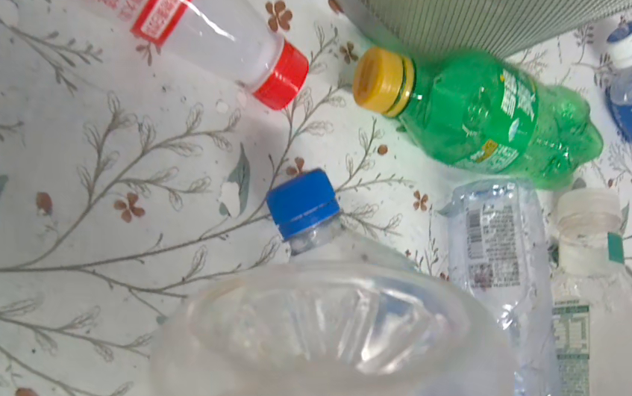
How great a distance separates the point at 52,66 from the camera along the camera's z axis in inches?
8.56

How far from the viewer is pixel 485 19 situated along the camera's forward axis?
252 mm

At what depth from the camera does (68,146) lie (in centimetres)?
21.6

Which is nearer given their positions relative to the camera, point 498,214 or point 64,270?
point 64,270

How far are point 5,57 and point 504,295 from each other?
250 mm

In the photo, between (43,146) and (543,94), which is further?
(543,94)

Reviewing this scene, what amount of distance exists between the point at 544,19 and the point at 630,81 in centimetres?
18.5

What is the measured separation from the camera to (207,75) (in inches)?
9.73

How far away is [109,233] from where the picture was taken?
218mm

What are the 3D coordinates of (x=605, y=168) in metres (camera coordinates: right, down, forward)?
(0.227, -0.021, 0.381)

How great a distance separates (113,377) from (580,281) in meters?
0.28

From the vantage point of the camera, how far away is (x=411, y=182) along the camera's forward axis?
295 millimetres

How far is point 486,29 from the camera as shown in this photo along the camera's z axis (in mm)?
262

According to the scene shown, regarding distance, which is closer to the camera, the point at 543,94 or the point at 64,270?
the point at 64,270

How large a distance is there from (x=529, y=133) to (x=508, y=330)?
10.1 cm

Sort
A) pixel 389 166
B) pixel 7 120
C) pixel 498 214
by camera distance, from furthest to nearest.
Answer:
pixel 389 166 → pixel 498 214 → pixel 7 120

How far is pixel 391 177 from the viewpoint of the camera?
0.947 feet

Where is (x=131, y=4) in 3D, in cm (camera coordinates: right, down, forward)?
(-7.0, -6.9, 20.0)

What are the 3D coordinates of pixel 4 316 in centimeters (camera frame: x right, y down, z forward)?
(-11.9, 4.3, 19.8)

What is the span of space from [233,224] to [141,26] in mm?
89

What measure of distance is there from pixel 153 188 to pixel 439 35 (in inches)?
6.60

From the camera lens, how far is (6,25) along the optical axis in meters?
0.21

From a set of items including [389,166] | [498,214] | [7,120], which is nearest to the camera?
[7,120]
